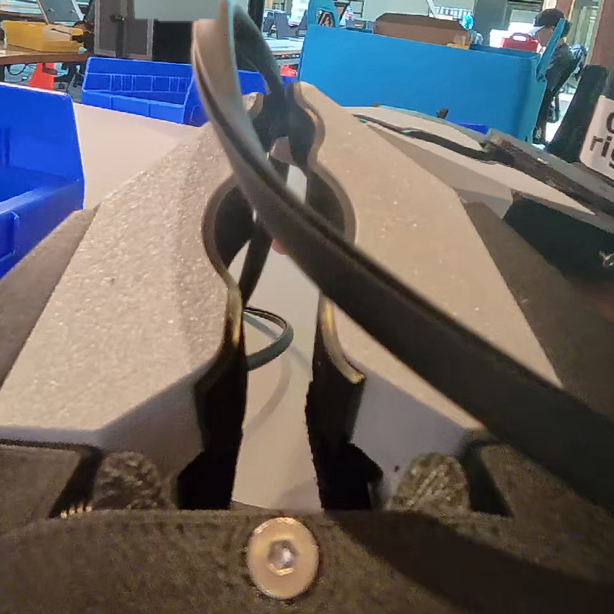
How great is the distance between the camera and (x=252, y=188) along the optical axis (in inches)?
3.18

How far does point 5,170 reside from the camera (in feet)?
1.18

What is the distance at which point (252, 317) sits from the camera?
1.119 ft

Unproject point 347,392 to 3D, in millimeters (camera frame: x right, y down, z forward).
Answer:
(4, 8, 76)

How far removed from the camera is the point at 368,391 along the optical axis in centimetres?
7.4

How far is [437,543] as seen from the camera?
59 mm

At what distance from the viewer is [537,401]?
6.2cm

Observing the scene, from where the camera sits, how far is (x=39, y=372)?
0.239 feet

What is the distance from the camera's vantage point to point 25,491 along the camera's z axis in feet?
0.21

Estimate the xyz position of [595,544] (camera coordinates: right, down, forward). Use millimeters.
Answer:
(26, 20, 63)

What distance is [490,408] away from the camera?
0.211 feet
